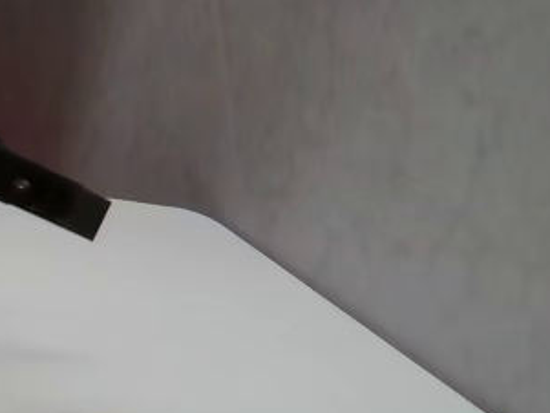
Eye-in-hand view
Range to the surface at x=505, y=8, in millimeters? It's roughly 760 mm from the lens.
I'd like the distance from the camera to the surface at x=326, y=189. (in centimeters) About 89.1 cm.
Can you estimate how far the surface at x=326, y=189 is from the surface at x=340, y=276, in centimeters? About 7.5 cm, straight-line.
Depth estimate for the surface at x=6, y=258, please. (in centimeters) It's roughly 71.6 cm from the lens.
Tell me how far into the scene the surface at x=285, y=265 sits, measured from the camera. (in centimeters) About 92.8 cm from the camera.
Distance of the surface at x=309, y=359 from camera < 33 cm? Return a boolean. false
